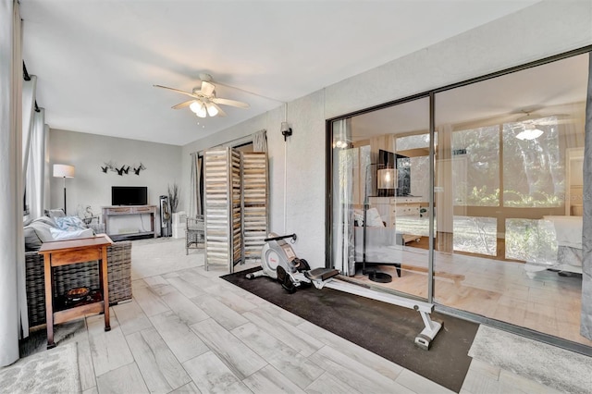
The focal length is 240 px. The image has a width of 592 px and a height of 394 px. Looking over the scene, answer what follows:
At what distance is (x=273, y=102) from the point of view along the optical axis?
13.3ft

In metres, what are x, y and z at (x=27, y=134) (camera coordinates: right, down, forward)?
(-2.96, -0.69, 2.61)

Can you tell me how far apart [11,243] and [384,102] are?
361 centimetres

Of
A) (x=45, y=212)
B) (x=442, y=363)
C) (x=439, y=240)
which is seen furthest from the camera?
(x=45, y=212)

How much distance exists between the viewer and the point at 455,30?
2.22 m

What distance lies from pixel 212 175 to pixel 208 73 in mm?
1539

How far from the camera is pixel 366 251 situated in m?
3.56

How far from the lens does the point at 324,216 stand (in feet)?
11.5

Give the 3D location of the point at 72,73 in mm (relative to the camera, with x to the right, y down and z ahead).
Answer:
(-2867, -1585, 3043)

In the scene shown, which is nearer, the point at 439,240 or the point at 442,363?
the point at 442,363

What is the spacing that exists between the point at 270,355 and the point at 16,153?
8.18 ft

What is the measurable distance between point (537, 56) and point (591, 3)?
374 mm

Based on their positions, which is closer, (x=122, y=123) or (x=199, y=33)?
(x=199, y=33)

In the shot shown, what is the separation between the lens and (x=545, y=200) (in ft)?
10.3

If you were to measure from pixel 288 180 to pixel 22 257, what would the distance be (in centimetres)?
311

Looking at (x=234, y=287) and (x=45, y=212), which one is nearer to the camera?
(x=234, y=287)

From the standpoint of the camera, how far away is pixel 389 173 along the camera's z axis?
347 cm

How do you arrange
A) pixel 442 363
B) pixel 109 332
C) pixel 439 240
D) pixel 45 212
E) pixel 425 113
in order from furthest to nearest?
pixel 45 212 > pixel 439 240 > pixel 425 113 > pixel 109 332 > pixel 442 363

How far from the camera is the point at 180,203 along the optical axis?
750cm

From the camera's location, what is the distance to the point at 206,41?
2385 mm

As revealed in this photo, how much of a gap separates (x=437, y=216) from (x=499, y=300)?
1.14m

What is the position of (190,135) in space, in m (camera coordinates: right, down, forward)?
(-2.83, -1.64, 6.33)

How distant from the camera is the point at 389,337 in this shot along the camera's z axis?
78.6 inches
